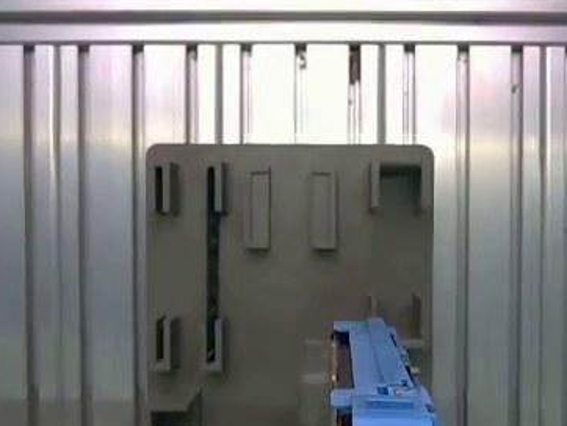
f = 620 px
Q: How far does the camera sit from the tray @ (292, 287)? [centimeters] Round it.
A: 45
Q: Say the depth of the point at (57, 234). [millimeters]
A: 479
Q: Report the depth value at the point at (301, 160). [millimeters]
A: 451
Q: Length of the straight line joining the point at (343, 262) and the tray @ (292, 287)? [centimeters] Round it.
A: 4
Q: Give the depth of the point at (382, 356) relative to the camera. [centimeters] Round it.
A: 20
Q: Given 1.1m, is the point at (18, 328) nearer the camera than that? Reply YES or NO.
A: YES
